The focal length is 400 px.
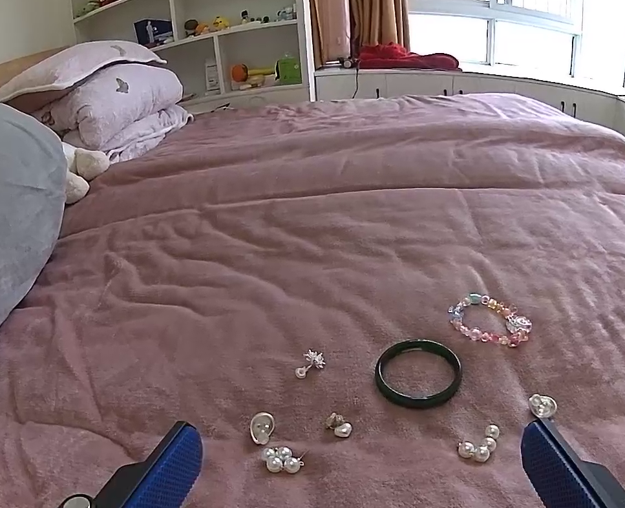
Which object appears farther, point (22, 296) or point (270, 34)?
point (270, 34)

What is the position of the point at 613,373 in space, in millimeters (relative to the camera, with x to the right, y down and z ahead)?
(272, 100, 272)

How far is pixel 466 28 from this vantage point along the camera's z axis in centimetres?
220.6

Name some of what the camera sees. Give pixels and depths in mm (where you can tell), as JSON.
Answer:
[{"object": "pastel bead bracelet", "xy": [490, 318]}, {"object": "pink bedspread", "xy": [354, 229], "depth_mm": 557}, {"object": "dark green bangle", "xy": [417, 374]}]

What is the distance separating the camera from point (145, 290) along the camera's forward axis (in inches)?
20.41

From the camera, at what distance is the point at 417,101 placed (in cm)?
135.6

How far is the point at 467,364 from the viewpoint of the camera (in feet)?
1.035

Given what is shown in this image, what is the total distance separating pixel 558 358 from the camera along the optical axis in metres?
0.302

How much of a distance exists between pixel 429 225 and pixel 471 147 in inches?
12.89

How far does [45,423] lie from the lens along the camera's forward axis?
0.307 meters

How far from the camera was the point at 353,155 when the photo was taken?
77.7 centimetres

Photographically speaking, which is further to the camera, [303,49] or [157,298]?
[303,49]

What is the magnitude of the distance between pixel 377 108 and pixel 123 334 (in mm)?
1127

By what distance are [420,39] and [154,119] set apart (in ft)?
6.007

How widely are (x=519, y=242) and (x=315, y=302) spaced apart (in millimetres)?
288

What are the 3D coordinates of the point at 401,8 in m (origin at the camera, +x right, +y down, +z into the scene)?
(0.475, -1.518, 2.038)

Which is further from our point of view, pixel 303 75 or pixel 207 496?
pixel 303 75

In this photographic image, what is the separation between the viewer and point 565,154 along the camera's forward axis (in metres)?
0.736
